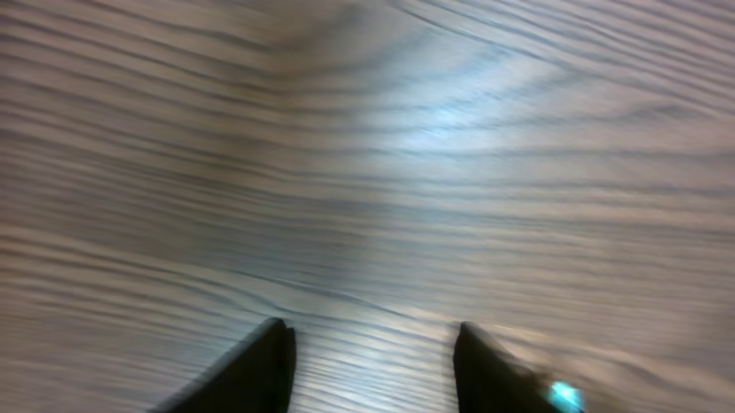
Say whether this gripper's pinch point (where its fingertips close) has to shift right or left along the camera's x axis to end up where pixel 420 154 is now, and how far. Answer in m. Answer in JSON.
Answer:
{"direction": "right", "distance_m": 0.023}

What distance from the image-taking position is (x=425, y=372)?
18.7cm

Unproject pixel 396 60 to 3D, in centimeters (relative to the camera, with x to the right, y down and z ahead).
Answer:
(1.1, -5.9, 15.0)

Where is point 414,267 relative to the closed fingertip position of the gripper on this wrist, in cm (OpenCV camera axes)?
(2.1, -0.6, 7.7)

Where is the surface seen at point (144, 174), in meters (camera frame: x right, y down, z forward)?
(-0.095, -0.014, 0.155)

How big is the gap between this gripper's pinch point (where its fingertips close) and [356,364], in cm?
9.8

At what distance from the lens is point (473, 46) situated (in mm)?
150

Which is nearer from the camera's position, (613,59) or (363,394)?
(613,59)

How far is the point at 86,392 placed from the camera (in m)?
0.179

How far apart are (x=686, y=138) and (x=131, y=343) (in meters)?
0.270

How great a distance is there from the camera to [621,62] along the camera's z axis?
15.5 cm

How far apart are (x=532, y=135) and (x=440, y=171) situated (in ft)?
0.139

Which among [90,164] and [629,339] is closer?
[90,164]

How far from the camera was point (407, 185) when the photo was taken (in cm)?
16.2

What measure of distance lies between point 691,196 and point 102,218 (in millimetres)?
265

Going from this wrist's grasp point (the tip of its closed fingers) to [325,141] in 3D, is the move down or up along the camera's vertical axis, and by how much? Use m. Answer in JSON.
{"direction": "up", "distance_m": 0.061}

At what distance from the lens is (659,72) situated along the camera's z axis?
157 mm

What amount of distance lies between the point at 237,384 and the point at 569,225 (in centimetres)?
16.0

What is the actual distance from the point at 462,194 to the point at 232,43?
0.113 metres

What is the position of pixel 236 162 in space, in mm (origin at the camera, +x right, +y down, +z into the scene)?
(-56, -19, 156)

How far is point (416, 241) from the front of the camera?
0.169 m

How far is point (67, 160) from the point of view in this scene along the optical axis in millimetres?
151

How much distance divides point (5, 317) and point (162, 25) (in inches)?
5.85

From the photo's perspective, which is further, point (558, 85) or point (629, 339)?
point (629, 339)

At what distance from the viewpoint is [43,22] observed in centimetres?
13.9
